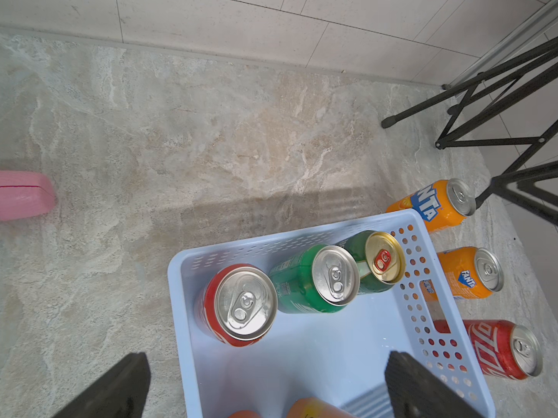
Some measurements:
The distance from the camera to point (363, 341) comes out to 35 centimetres.
Between point (32, 155) and point (228, 215), the distance is 22 centimetres.
Measured point to point, point (229, 117) and point (310, 211) are 18 centimetres apart.
Seen from the camera, point (32, 155) lies at a depth of 27 centimetres.
The distance separating point (302, 205) and point (363, 341) is roughly 20 centimetres.
